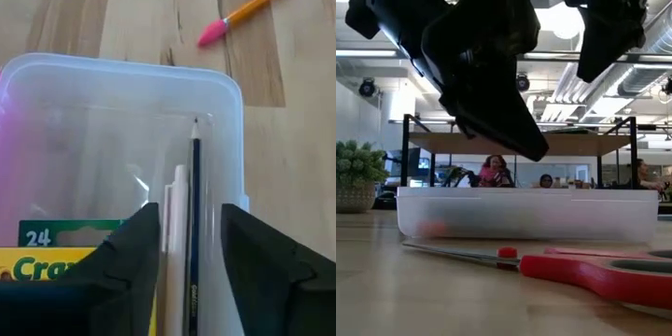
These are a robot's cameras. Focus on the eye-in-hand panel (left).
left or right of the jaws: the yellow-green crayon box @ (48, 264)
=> left
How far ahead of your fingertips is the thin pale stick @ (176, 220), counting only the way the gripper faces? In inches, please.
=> 2.2
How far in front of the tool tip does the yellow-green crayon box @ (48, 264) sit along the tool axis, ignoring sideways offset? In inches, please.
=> 0.5
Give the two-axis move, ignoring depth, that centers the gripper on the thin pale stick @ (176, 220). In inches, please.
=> 0.2 left, then 1.3 down
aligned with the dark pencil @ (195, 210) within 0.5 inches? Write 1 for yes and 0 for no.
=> 0
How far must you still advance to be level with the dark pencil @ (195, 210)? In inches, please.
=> 2.4
